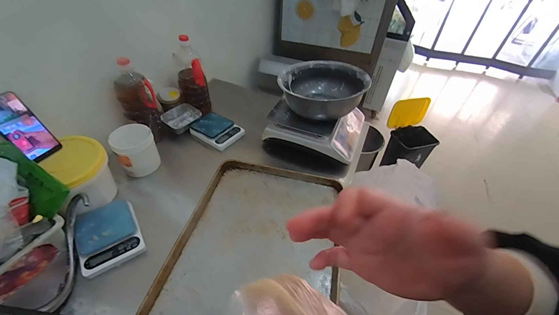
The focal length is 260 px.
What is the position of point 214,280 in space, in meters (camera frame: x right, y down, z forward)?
(-0.158, 0.298, 0.620)

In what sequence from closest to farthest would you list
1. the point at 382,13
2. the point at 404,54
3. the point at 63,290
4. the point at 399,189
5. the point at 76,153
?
the point at 63,290 → the point at 76,153 → the point at 399,189 → the point at 382,13 → the point at 404,54

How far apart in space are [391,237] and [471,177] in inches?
97.45

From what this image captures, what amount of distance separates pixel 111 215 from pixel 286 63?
1215mm

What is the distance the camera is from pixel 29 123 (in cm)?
61.2

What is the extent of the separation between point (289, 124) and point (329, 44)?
104.4 cm

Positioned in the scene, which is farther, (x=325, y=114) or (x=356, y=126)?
(x=356, y=126)

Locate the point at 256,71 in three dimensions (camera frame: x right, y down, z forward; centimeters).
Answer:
(-14.3, -52.5, 156.3)

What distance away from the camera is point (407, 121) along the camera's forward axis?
1890mm

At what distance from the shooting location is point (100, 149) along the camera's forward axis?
69.6cm

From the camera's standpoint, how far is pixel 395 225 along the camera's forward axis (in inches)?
7.99

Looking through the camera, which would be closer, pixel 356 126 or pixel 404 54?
pixel 356 126

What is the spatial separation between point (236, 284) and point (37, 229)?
445mm

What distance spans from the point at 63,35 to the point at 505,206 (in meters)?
2.89

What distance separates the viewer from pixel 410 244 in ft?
0.66

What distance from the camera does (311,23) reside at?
158.8cm

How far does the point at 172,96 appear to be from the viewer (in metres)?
0.99

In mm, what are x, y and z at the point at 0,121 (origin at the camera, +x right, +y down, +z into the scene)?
(-624, -80, 573)

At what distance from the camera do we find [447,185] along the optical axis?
2.10 metres

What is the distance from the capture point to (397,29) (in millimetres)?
2246

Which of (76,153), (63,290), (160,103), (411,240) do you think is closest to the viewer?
(411,240)

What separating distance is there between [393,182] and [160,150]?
3.159 feet

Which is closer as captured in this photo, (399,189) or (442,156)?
(399,189)
